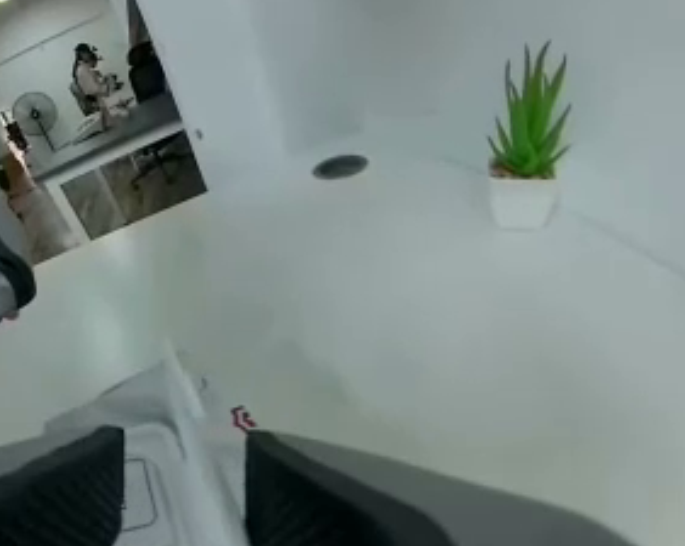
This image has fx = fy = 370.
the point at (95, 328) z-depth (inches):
11.0
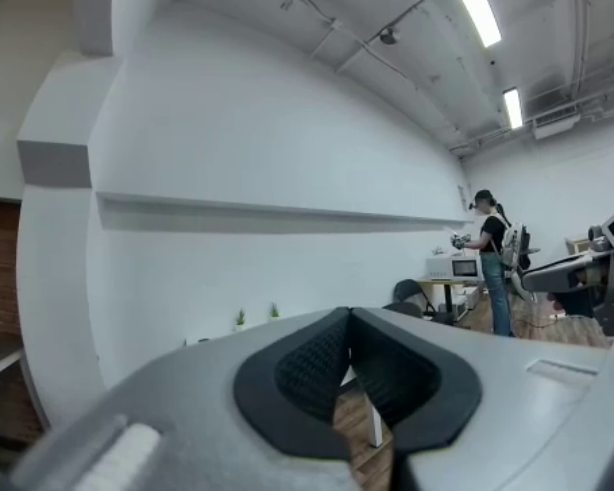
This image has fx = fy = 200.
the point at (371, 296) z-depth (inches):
73.3
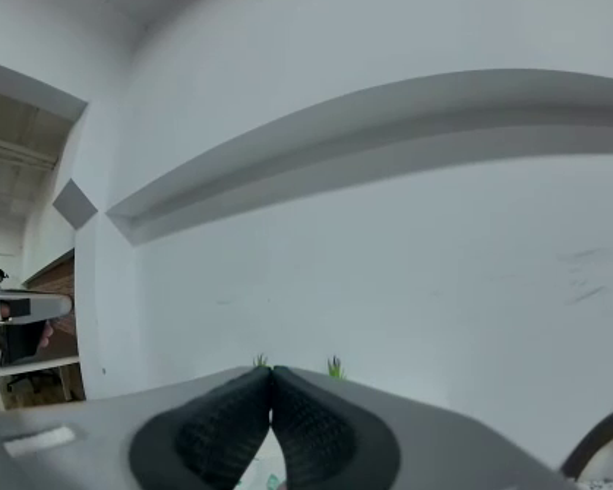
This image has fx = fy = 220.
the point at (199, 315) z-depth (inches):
28.4
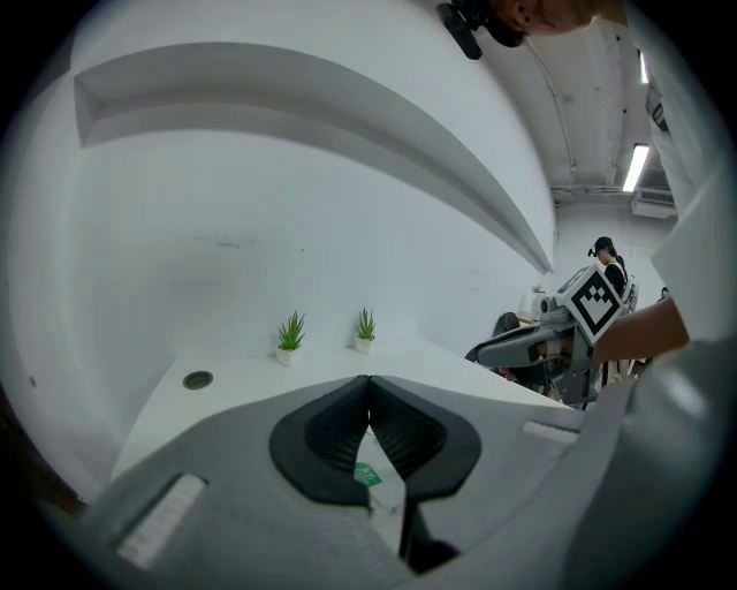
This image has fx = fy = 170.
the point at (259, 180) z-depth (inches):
13.2
